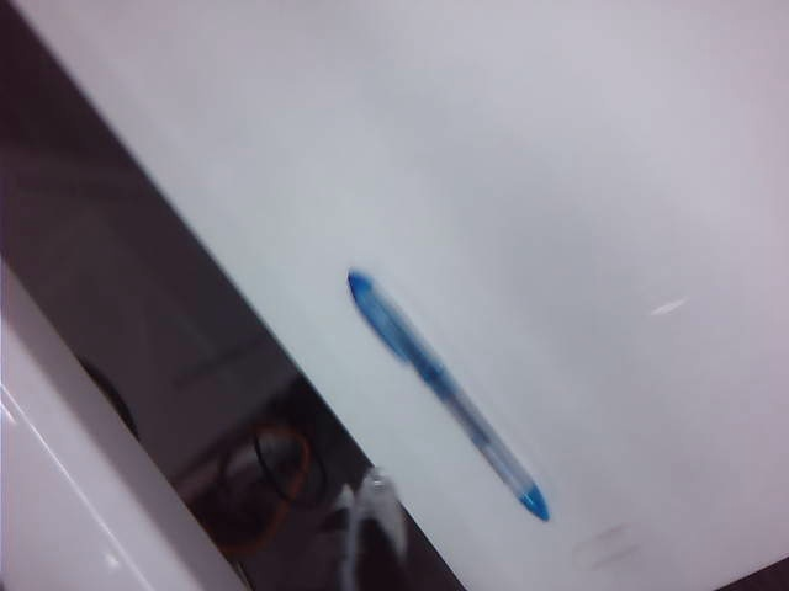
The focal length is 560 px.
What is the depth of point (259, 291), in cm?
29.8
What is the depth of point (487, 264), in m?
0.27
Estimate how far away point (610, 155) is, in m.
0.25
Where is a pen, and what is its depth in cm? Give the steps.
Pixel: (444, 392)
Edges: (348, 275), (550, 517)
Apparent size = sqrt((550 - 348)^2 + (517 - 275)^2) = 315 px
True size ≈ 15.7 cm
Distance = focal length * true size / apparent size = 560 * 15.7 / 315 = 27.9 cm
